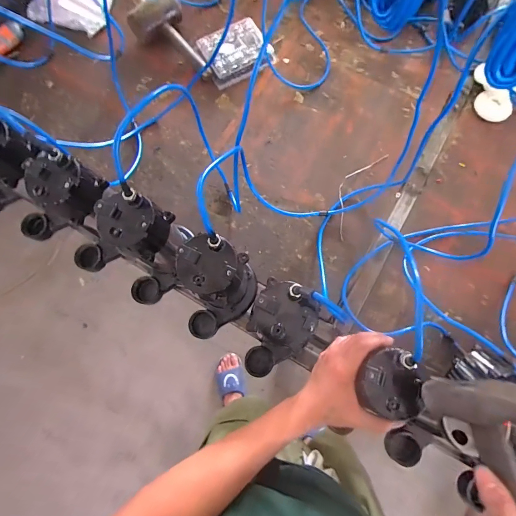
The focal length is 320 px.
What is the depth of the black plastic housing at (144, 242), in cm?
54.7
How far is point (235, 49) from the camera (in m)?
0.789
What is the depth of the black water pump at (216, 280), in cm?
54.1
